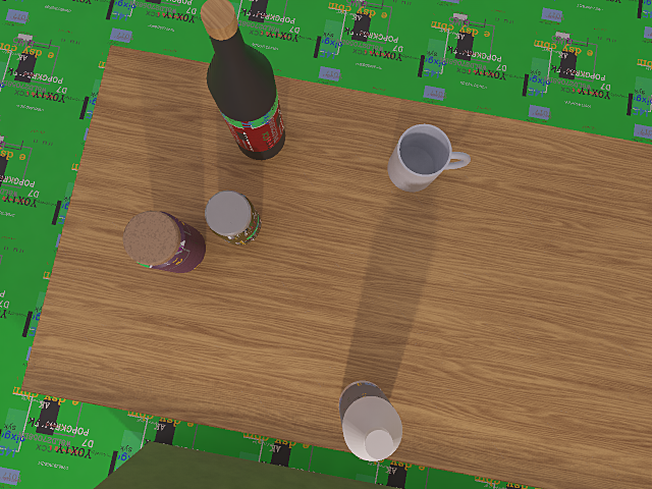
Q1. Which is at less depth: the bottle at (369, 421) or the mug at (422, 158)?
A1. The bottle

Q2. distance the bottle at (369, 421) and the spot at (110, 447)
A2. 1.114 metres

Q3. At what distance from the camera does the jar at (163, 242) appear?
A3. 0.539 metres

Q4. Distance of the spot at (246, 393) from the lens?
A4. 0.646 metres

